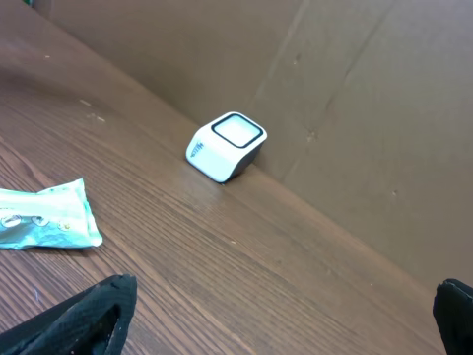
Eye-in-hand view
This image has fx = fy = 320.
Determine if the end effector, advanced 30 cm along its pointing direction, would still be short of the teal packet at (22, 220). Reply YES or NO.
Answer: NO
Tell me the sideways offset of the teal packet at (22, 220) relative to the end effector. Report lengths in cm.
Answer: left 21.6 cm
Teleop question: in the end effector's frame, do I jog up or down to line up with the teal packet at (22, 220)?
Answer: down
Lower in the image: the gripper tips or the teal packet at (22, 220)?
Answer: the gripper tips
